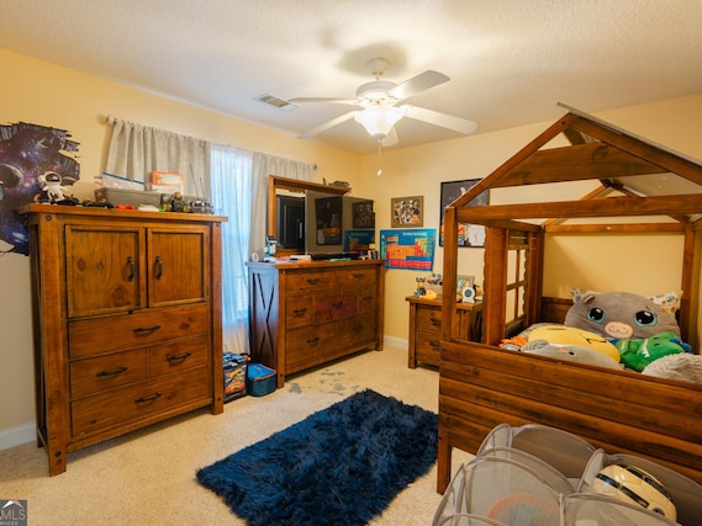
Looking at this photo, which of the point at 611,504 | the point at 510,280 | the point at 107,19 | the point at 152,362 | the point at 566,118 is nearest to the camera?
the point at 611,504

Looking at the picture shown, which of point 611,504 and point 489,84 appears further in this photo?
point 489,84

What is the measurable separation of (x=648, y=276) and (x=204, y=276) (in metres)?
3.38

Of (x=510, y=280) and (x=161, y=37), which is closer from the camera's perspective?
(x=161, y=37)

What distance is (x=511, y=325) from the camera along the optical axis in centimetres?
262

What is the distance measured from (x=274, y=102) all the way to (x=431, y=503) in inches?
115

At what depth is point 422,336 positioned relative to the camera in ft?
11.7

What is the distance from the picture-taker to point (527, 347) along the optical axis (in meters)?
1.88

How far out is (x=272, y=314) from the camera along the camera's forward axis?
10.0 ft

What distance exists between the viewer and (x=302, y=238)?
11.9ft

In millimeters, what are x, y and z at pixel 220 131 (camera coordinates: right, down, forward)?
(-1161, -1170, 3073)

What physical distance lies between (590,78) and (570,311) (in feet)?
5.39

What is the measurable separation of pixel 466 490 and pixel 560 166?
1289mm

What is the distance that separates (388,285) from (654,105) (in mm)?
2908

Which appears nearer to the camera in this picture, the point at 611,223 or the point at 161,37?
the point at 161,37

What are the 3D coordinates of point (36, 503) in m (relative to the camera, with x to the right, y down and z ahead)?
(-1.51, 1.16, 1.65)

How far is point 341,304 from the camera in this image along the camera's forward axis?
141 inches

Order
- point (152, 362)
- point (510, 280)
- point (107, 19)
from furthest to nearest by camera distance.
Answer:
point (510, 280), point (152, 362), point (107, 19)

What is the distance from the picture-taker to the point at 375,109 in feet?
6.90

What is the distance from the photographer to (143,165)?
2573 millimetres

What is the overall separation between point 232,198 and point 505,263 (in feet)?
7.67

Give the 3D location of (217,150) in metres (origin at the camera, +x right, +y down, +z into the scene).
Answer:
(-1.18, -0.99, 3.07)

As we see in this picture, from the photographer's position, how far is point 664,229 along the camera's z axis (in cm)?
267
